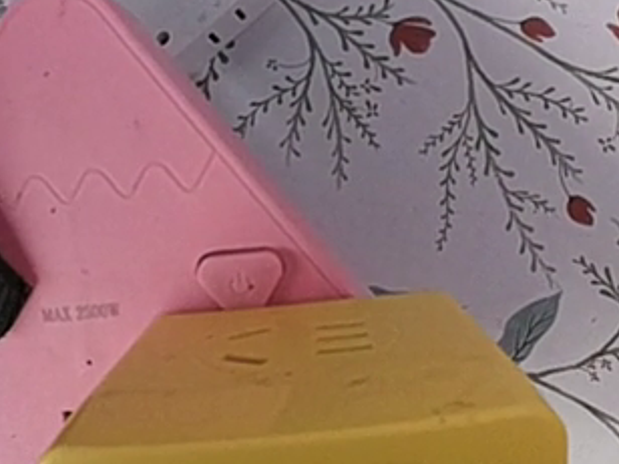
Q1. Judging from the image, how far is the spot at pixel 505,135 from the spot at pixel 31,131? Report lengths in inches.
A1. 5.5 in.

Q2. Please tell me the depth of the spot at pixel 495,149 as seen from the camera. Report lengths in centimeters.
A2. 20.3 cm.

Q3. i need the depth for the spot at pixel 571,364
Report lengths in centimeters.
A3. 18.3 cm.

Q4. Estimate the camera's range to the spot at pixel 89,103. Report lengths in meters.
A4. 0.123 m.

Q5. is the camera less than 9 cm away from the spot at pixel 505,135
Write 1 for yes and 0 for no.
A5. 0

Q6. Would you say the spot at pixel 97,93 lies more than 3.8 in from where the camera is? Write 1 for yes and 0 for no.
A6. 1

